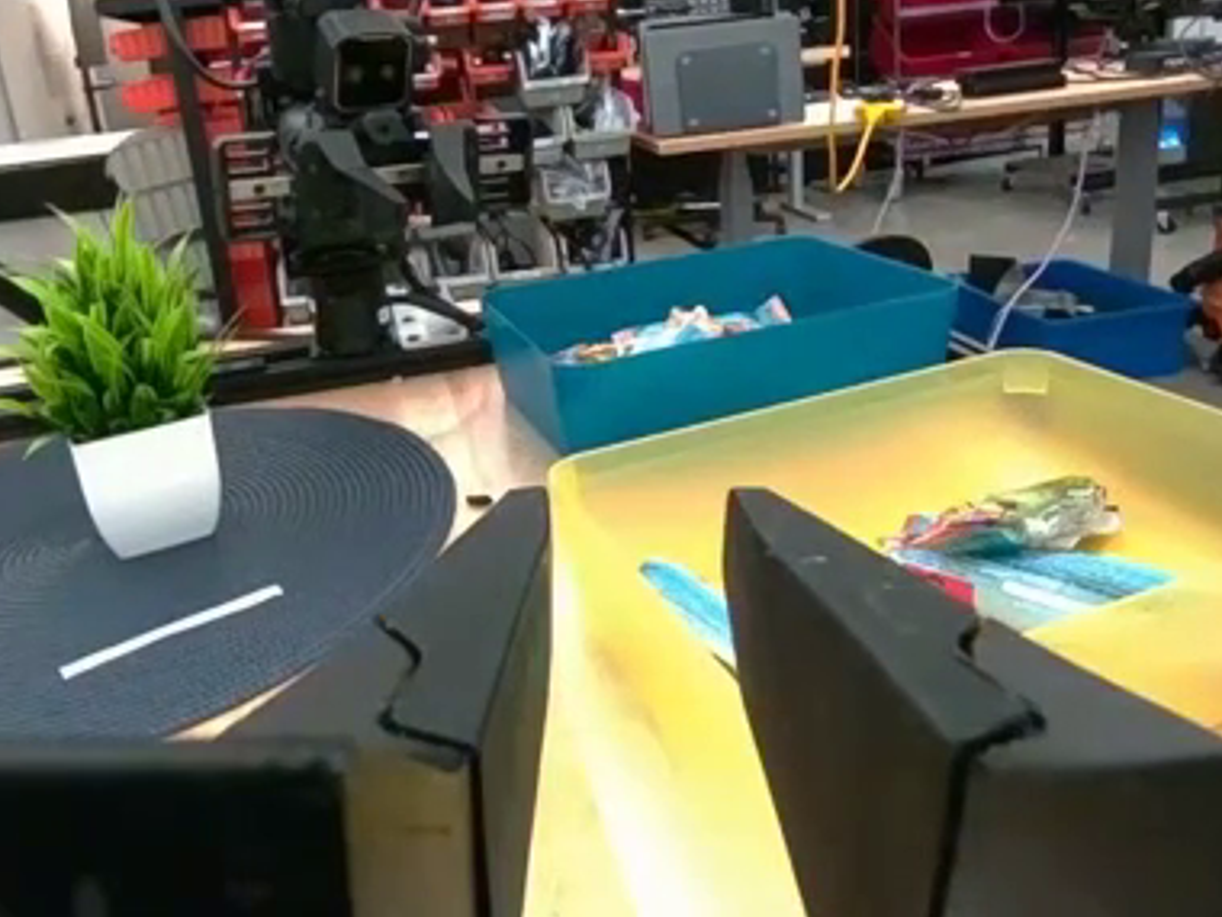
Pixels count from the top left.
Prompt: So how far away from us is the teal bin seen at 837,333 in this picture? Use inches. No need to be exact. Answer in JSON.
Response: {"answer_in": 22}

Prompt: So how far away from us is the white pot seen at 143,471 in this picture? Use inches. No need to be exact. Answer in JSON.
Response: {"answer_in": 20}

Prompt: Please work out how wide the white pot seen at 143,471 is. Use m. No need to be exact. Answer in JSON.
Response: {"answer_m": 0.06}

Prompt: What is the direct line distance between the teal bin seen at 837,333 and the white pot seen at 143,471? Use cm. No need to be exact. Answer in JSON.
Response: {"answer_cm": 37}

